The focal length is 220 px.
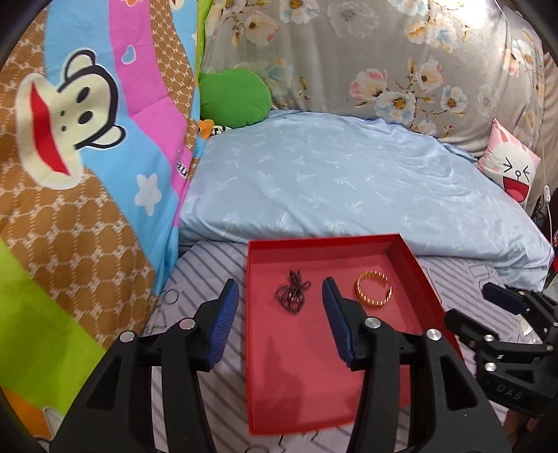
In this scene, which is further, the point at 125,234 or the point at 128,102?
the point at 128,102

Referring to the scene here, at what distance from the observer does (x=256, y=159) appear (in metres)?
0.520

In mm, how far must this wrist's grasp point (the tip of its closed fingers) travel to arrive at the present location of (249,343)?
127

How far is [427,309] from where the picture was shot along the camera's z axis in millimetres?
227

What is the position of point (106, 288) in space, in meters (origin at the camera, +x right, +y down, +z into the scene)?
(-0.195, 0.071, 0.178)

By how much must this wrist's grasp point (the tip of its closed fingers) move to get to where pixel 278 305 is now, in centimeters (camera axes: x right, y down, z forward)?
(0.0, 6.8, 13.9)

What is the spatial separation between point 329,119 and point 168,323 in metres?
0.949

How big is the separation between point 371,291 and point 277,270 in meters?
0.144

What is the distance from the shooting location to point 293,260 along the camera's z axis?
1.050 ft

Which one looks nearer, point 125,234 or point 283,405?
point 283,405

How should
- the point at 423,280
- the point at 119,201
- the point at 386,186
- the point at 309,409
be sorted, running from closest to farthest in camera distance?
the point at 309,409
the point at 119,201
the point at 423,280
the point at 386,186

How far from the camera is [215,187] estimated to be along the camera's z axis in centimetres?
41.5

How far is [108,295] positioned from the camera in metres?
0.178

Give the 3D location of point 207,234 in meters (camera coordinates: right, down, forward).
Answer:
(-0.123, 0.014, 0.354)

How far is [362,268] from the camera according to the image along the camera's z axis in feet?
1.036

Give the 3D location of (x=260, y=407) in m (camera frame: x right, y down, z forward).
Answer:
(-0.019, 0.191, 0.166)

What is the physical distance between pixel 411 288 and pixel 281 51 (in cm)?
98.1

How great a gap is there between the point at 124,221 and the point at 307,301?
0.852ft

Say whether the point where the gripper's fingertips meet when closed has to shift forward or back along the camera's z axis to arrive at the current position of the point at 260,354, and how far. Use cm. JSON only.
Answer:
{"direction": "forward", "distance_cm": 8.6}

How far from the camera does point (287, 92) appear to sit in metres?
0.862

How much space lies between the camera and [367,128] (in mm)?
816

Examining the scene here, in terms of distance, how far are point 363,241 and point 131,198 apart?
34.0 centimetres

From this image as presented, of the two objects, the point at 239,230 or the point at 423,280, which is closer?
the point at 423,280

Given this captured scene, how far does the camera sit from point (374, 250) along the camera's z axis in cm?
32.7

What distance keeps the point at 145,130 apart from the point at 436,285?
1.811ft

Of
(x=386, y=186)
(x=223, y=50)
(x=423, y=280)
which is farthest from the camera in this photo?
(x=223, y=50)

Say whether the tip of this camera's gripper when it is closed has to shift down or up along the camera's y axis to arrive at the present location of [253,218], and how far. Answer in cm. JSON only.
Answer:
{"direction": "up", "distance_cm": 4.8}
